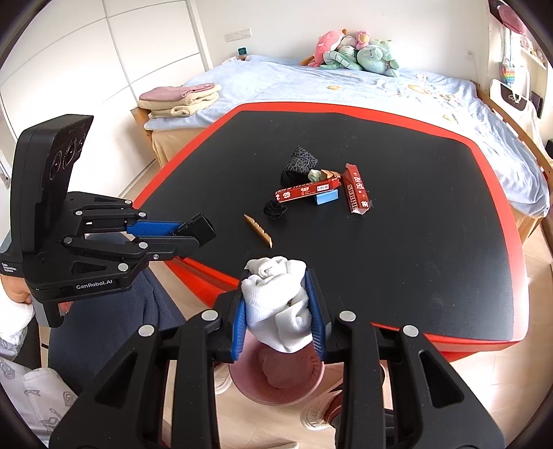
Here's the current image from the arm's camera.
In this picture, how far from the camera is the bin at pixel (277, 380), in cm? 49.3 centimetres.
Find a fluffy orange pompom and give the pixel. Fluffy orange pompom not visible.
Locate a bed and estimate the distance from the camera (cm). (311, 83), 86.7 centimetres
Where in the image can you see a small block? (327, 199)
